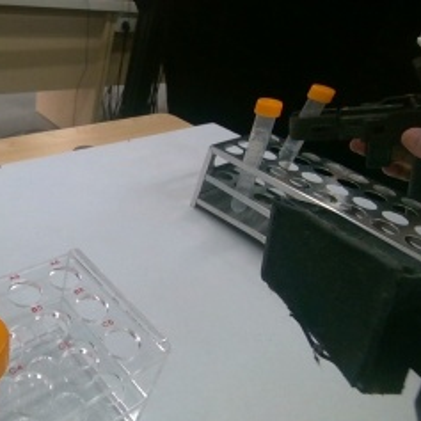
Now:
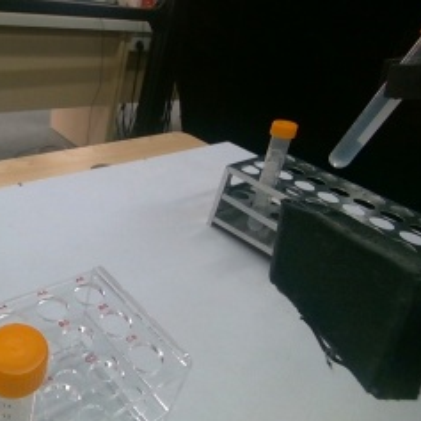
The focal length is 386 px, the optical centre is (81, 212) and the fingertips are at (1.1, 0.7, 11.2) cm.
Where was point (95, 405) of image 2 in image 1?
[70, 393]
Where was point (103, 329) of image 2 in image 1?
[79, 314]
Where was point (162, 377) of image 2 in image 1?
[140, 363]
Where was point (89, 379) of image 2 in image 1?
[65, 366]
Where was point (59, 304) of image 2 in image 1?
[32, 289]
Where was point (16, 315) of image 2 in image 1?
out of view
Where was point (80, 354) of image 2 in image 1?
[55, 341]
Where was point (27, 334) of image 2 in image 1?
out of view
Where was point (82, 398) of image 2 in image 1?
[54, 387]
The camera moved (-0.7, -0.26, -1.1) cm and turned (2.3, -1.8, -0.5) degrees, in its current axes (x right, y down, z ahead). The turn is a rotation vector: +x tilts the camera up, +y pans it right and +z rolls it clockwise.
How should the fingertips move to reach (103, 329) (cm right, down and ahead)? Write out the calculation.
Same point in image 1: (79, 314)
Lens distortion: small
Without the rotation = (79, 314) rotated by (-2.3, 1.8, 0.5) degrees = (90, 331)
Parallax in x = 90 - 103 = -13 px
Pixels from centre = 90 - 81 = 9 px
Depth = (focal length * move right - pixels from centre * move ahead) / parallax = (386 * (-0.7) - 9 * (-1.1)) / (-13) = (-270.2 - (-9.9)) / (-13) = -260.3 / (-13) = 20.0 cm
Right of the camera = (x - centre x) * depth / focal length = (103 - 81) * 20.0 / 386 = 1.1 cm
Down from the camera = (y - centre y) * depth / focal length = (329 - 212) * 20.0 / 386 = 6.1 cm
From the fingertips = (right, down, depth) - fingertips = (1.1, 6.1, 20.0) - (1.1, 0.7, 11.2) = (0.0, 5.4, 8.8) cm
Would the fingertips close on that exact spot? no
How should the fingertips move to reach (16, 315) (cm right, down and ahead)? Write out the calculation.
Same point in image 1: out of view, so can't triangulate
Depth ~ 19.6 cm
Right of the camera = (x - centre x) * depth / focal length = (16 - 81) * 19.6 / 386 = -3.3 cm
Down from the camera = (y - centre y) * depth / focal length = (315 - 212) * 19.6 / 386 = 5.2 cm
From the fingertips = (right, down, depth) - fingertips = (-3.3, 5.2, 19.6) - (1.1, 0.7, 11.2) = (-4.4, 4.5, 8.4) cm
Would the fingertips close on that exact spot? no
